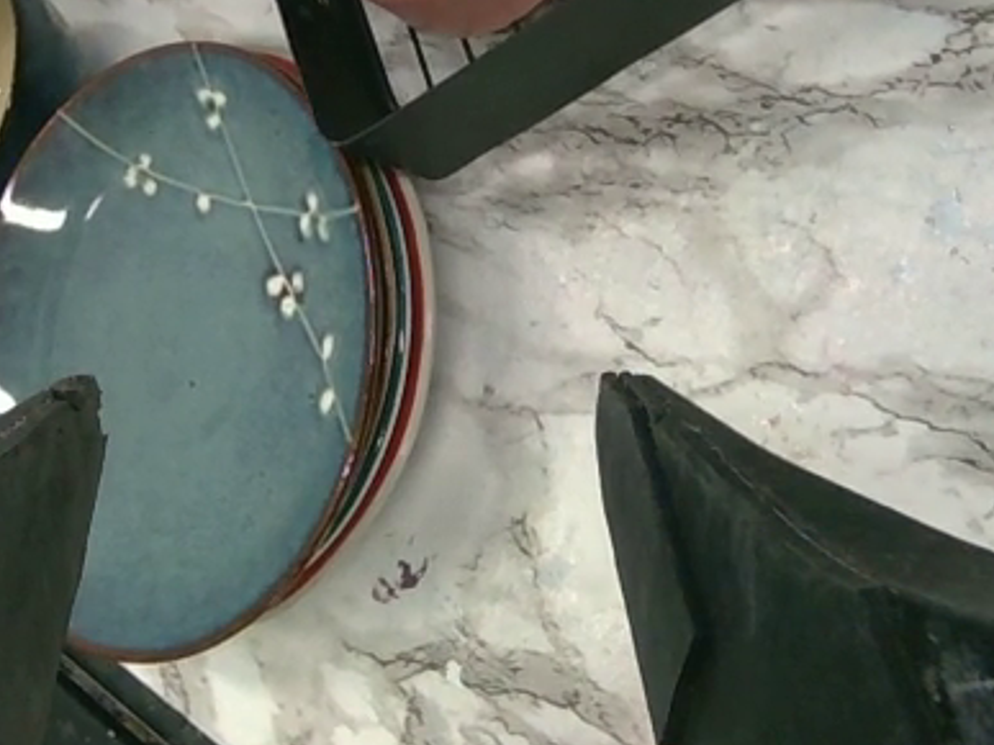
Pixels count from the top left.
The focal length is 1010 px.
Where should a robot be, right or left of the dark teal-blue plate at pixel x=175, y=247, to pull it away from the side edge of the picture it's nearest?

right

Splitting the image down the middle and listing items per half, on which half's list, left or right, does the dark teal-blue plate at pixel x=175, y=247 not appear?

right

